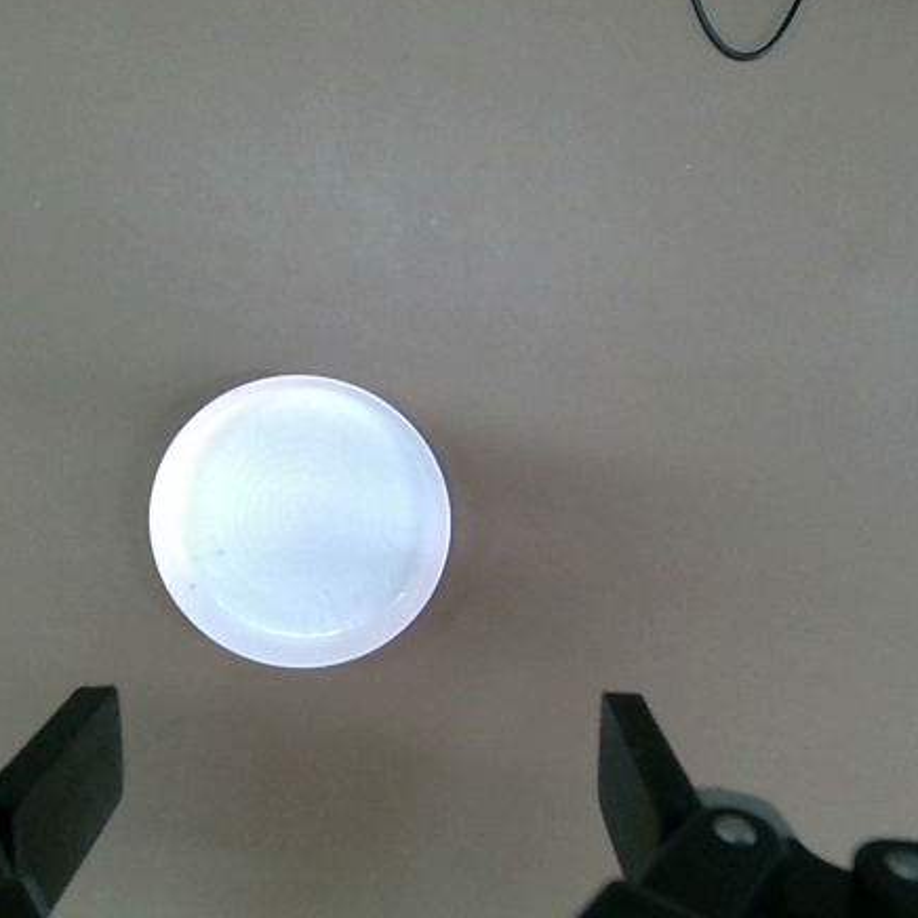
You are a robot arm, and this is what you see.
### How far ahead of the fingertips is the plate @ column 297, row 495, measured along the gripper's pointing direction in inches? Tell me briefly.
13.7 in forward.

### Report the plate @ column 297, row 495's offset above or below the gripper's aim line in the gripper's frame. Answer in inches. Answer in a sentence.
Go 1.2 in down.

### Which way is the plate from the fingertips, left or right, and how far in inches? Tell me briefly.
Should be 2.5 in left.

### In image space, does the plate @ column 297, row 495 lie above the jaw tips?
Yes.

